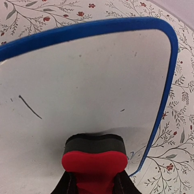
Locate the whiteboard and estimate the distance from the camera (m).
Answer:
[84, 77], 0.061 m

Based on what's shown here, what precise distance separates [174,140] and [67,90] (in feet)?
0.83

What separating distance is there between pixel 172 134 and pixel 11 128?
265 mm

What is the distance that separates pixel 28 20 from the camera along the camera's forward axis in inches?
9.40

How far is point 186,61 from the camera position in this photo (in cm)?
28.0

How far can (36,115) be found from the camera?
0.07 m

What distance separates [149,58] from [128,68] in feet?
0.04

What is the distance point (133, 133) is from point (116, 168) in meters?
0.04

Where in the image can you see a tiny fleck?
[122, 110]

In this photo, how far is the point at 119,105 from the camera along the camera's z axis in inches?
3.08

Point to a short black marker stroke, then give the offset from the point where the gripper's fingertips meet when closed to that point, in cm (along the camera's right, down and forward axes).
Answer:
[29,108], offset (-3.1, -4.6, -3.2)

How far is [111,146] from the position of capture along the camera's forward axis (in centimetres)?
7.4

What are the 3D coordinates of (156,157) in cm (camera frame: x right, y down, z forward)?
(11.0, 11.1, 22.1)

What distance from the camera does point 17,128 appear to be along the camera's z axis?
0.07 metres

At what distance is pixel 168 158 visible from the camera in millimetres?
223

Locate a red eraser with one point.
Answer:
(94, 160)

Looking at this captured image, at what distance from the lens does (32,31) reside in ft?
0.77

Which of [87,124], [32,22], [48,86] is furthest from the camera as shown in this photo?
[32,22]

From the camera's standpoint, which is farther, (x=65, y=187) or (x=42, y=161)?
(x=42, y=161)

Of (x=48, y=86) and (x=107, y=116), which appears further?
(x=107, y=116)

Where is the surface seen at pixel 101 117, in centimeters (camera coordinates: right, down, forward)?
(0.3, 1.2, 8.0)
